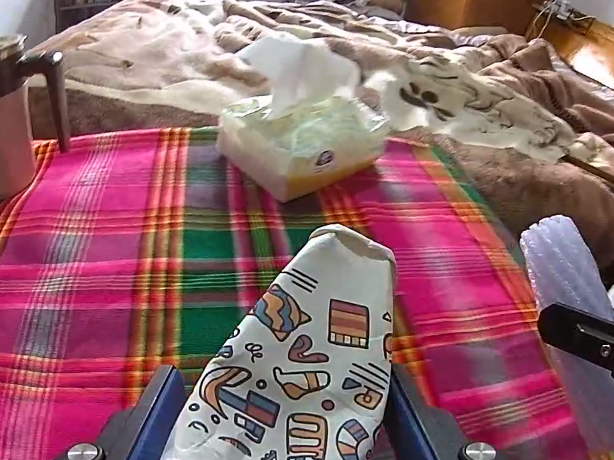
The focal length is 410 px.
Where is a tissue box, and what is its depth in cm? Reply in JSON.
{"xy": [293, 154], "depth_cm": 30.7}
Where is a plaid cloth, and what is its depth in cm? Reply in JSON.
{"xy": [1, 329], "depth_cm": 20.9}
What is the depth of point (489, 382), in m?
0.227
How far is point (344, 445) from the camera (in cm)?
9.2
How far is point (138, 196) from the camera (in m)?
0.319
